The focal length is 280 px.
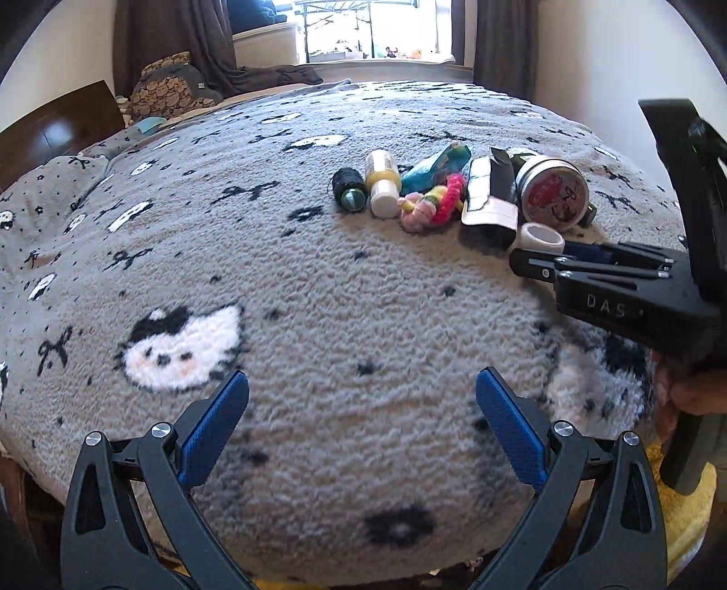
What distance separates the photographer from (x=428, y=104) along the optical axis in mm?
535

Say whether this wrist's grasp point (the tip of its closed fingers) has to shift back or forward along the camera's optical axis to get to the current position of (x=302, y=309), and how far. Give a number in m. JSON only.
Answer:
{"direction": "forward", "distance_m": 0.025}

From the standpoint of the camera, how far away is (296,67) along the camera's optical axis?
1.146 m

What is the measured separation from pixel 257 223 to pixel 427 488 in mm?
224

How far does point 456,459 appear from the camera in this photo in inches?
3.93

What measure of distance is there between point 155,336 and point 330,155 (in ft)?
0.930

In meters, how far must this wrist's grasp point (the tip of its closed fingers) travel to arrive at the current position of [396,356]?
0.017

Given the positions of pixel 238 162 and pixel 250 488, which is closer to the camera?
pixel 250 488

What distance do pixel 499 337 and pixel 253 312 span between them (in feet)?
0.456

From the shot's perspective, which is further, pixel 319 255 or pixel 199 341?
pixel 319 255

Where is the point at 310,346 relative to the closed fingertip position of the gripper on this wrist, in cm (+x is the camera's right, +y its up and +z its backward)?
(-2.7, 0.7, -0.9)

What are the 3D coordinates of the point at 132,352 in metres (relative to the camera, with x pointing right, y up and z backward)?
(-0.154, -0.040, -0.135)

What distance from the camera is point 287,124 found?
0.471 m

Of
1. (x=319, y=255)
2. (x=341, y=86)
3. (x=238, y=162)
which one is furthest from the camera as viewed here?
(x=341, y=86)

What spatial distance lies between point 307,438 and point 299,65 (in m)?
1.736

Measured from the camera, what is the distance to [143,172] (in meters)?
0.428

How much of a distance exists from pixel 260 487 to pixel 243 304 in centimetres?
10.7

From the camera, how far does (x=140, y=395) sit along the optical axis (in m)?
0.116

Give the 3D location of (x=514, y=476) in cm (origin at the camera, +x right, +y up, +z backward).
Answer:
(6.8, -8.3, -9.3)

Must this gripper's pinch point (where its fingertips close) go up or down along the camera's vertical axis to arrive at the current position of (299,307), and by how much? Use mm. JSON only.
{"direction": "up", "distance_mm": 26}

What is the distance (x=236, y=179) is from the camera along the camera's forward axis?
0.307 m

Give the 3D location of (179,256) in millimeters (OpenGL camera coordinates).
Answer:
(-160, 31, -202)

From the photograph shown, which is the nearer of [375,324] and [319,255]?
[375,324]

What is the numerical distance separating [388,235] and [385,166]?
0.237 feet

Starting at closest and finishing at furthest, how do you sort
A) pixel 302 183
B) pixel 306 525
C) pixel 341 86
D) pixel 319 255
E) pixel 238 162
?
pixel 306 525
pixel 319 255
pixel 302 183
pixel 238 162
pixel 341 86

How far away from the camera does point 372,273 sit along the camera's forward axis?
6.77 inches

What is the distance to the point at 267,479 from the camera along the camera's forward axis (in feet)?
0.317
